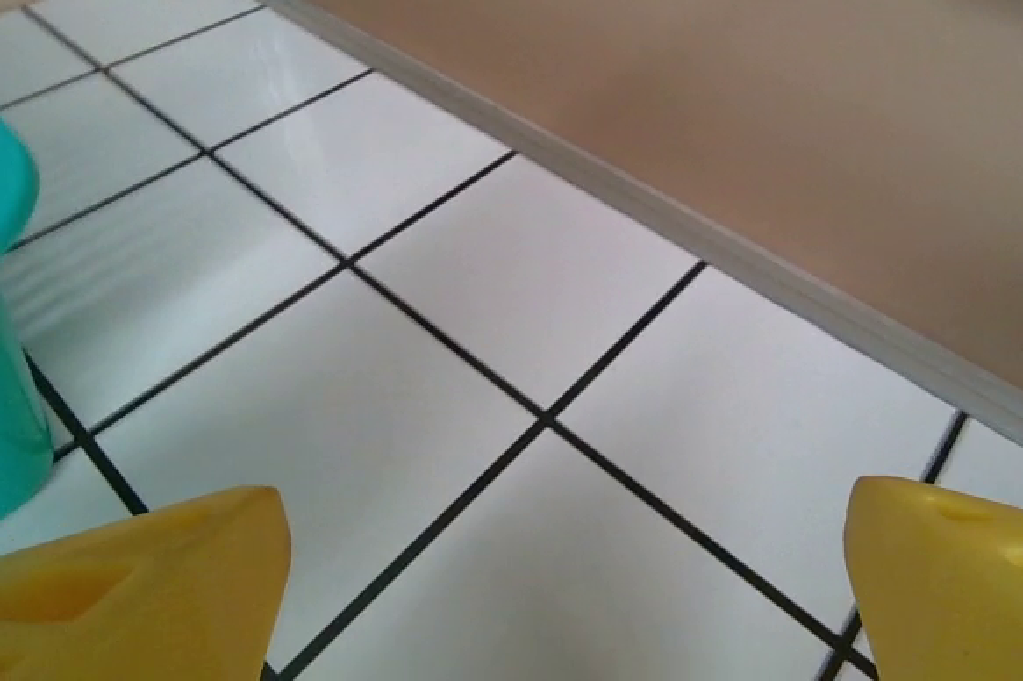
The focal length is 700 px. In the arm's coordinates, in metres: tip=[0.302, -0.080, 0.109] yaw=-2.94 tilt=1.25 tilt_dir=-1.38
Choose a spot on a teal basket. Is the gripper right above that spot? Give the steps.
Teal basket: pixel (18, 443)
Going straight down, the gripper lands: below the picture
Offset right in the picture: about -0.136 m
Offset up in the picture: about 0.051 m
Picture right, in the arm's axes = (cos(yaw), sin(yaw)) = (cos(-2.94), sin(-2.94)) = (-0.980, -0.200)
Picture up, in the arm's axes = (-sin(yaw), cos(yaw)) = (0.200, -0.980)
Move = offset right * picture right + offset up * picture up = -0.136 * (-0.980, -0.200) + 0.051 * (0.200, -0.980) = (0.143, -0.023) m
New position = tip + move = (0.302, -0.080) + (0.143, -0.023) = (0.445, -0.103) m
Length of the move = sqrt(0.143^2 + (-0.023)^2) = 0.145 m
Lined up (within 0.02 m)? 0.145 >= 0.02, so no
